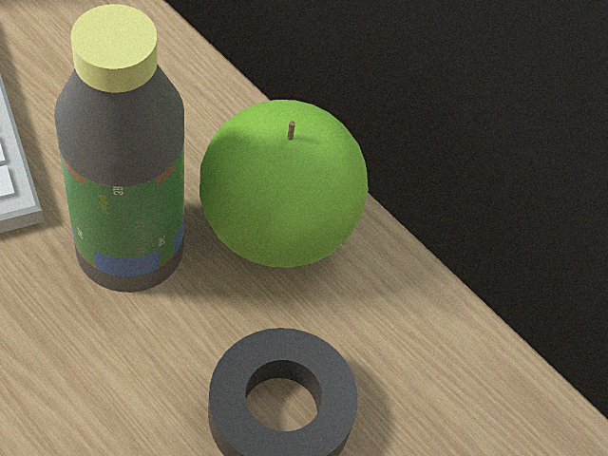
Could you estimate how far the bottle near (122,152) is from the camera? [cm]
40.5 centimetres.
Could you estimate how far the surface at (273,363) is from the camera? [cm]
46.3 centimetres.
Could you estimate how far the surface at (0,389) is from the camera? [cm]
46.3 centimetres.
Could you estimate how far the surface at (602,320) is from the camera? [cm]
106.4 centimetres.
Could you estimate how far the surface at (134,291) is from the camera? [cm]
49.3 centimetres.
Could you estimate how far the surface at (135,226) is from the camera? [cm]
44.7 centimetres.
